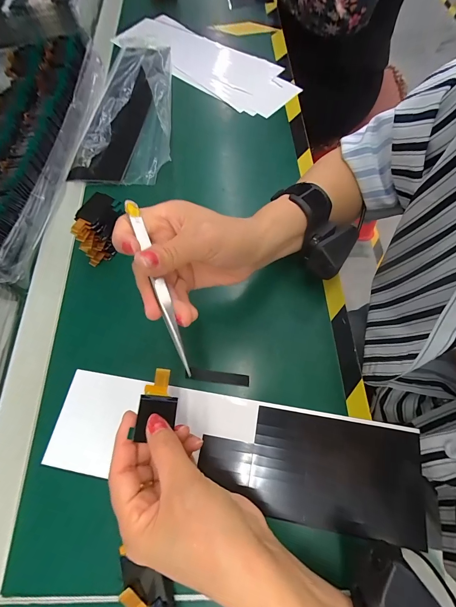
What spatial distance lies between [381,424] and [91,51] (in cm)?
66.2

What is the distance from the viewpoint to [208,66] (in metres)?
0.552

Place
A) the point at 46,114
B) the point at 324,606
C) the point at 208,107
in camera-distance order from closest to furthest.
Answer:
1. the point at 324,606
2. the point at 46,114
3. the point at 208,107

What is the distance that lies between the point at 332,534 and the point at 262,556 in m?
0.097

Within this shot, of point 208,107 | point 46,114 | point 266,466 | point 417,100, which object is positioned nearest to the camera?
point 417,100

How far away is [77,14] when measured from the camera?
54.0cm

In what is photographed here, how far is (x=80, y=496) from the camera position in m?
0.246

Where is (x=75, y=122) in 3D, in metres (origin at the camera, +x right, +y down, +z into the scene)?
(-0.219, -0.260, 0.427)

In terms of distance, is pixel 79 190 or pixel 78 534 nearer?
pixel 78 534

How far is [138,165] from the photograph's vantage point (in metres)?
0.411

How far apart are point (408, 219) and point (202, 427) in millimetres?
262

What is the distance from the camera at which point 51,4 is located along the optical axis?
530mm

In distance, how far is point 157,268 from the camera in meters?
0.191

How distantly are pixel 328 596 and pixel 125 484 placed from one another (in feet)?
0.452

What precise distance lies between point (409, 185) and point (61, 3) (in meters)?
0.685

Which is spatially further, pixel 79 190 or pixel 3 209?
pixel 79 190

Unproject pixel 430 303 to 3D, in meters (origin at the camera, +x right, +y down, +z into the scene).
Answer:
(0.175, 0.000, 0.256)

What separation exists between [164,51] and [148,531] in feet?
2.224

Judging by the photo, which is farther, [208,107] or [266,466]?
[208,107]

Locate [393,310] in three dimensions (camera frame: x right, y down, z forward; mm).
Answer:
(174, 8, 313)

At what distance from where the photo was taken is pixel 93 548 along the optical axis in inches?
9.14

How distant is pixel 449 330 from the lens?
0.195 m

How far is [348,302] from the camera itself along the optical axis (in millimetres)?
1209
